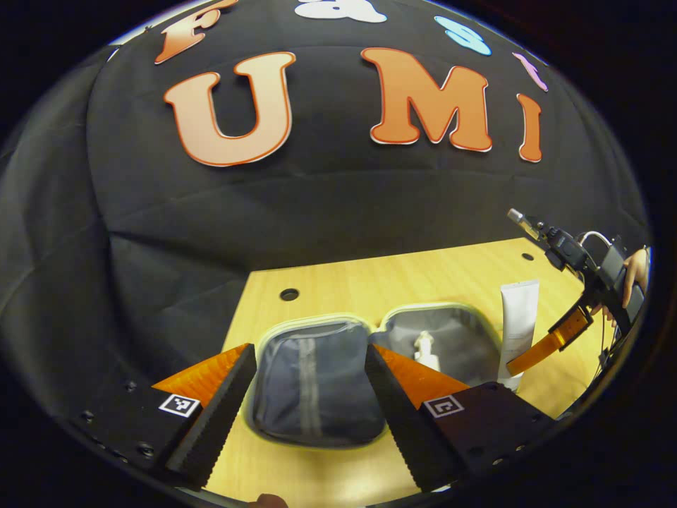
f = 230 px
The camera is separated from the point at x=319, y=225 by 605mm.
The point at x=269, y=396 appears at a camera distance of 297mm.
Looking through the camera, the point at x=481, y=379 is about 297mm away.
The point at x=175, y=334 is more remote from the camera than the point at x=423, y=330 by 167mm.
